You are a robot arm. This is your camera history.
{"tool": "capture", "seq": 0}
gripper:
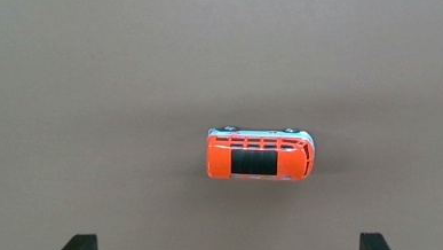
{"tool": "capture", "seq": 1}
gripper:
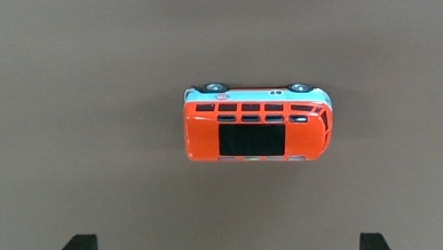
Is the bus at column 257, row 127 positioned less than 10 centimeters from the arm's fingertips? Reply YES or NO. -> NO
